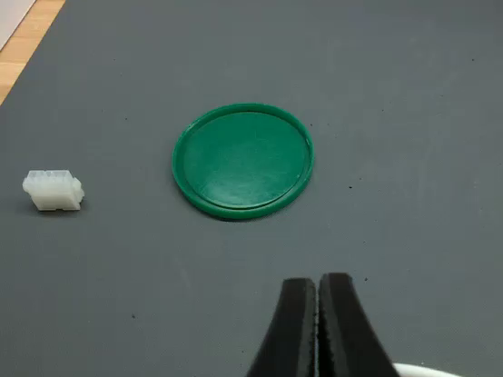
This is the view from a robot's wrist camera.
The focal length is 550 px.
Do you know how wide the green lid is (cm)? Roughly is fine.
8

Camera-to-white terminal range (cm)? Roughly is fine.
31

